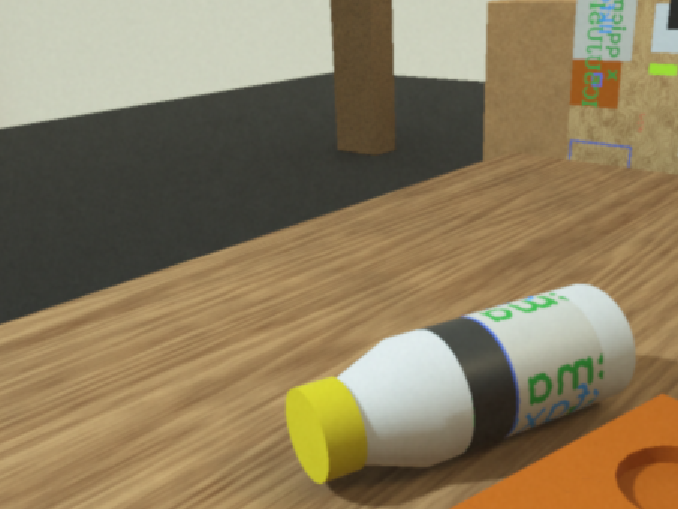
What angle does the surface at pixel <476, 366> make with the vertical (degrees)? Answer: 45°
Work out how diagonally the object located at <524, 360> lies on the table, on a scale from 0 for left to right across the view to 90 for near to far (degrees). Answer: 28°
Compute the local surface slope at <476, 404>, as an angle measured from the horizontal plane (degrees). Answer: 75°
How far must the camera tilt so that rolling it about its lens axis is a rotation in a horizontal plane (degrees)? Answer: 70°
